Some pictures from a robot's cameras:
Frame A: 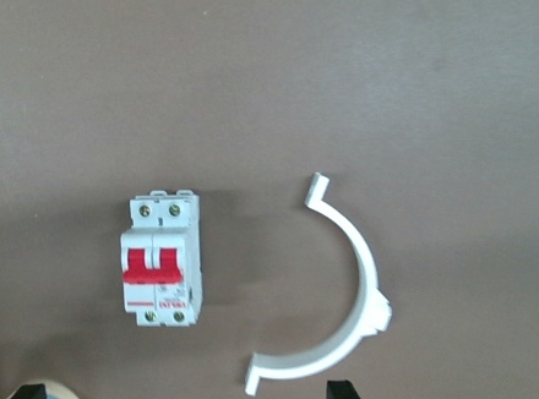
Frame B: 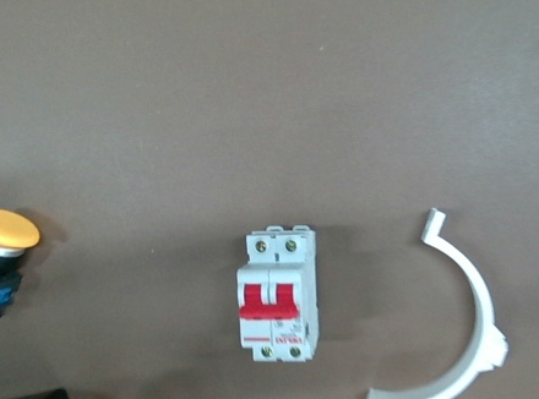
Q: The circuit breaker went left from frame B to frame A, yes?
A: yes
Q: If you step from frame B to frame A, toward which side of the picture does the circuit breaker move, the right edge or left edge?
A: left edge
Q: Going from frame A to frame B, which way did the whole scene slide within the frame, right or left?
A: right
